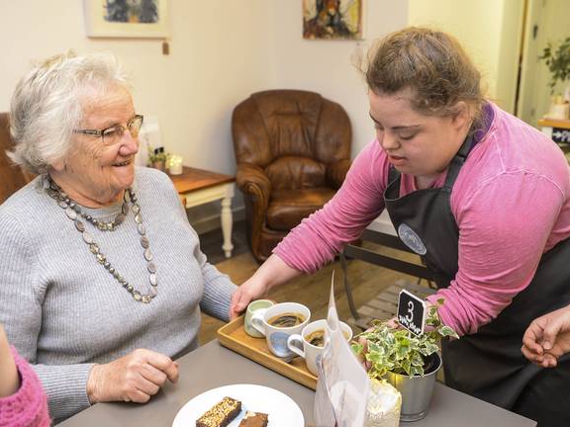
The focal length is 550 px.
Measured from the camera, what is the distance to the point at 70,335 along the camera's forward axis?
123 centimetres

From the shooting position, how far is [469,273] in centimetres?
112

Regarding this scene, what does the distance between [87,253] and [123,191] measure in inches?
8.0

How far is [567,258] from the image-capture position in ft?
4.21

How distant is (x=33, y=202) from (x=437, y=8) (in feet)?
11.8

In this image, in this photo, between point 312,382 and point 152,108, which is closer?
point 312,382

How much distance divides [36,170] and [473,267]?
1023 mm

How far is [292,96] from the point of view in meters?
4.35

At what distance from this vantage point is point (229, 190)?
367cm

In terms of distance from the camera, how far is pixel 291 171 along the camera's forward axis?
162 inches

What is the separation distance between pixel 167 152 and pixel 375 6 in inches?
72.6

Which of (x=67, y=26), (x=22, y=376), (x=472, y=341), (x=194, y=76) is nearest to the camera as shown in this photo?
(x=22, y=376)

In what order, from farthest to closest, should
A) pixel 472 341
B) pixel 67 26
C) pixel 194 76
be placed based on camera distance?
pixel 194 76, pixel 67 26, pixel 472 341

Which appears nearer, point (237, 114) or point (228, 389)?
point (228, 389)

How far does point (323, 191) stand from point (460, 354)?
97.5 inches

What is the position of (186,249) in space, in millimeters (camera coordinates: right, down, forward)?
(-264, 97, 1463)

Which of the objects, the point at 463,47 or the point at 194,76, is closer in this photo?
the point at 463,47

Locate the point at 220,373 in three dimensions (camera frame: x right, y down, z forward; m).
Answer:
(-0.14, 0.34, 1.16)

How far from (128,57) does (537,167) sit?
3205 millimetres

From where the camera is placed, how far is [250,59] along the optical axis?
180 inches

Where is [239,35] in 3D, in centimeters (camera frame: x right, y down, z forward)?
(-37, -145, 444)

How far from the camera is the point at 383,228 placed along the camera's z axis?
4.26 meters

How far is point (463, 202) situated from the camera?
44.2 inches
